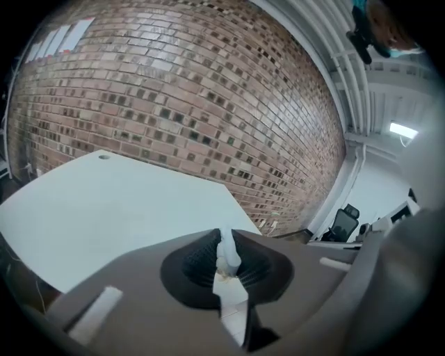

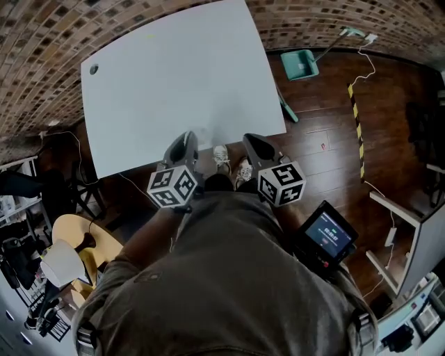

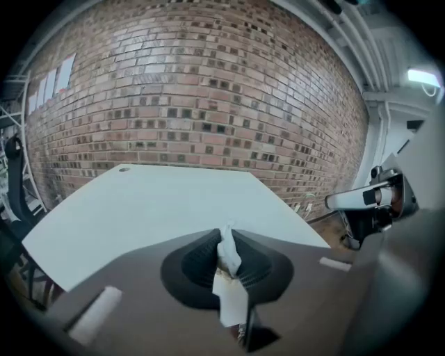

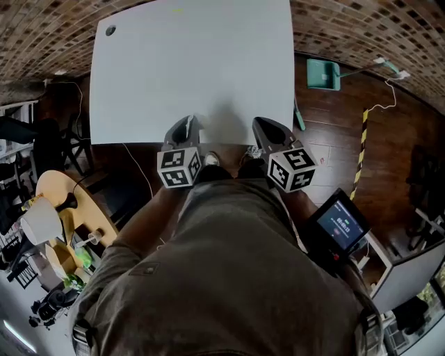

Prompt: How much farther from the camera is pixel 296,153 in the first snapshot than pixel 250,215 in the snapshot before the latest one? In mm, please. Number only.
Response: 597

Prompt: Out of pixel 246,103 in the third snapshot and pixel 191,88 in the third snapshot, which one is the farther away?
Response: pixel 246,103 in the third snapshot

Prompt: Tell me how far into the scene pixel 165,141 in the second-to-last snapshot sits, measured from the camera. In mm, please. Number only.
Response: 498

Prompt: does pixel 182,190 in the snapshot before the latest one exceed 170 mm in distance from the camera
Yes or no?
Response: Yes

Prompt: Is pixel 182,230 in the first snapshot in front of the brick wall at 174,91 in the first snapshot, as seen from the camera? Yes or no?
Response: Yes

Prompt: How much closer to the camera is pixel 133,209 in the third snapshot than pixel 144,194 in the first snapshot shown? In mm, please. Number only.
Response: 75

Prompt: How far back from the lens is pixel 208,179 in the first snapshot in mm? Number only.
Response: 678

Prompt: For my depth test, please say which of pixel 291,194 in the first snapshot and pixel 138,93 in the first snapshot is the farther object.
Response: pixel 291,194 in the first snapshot

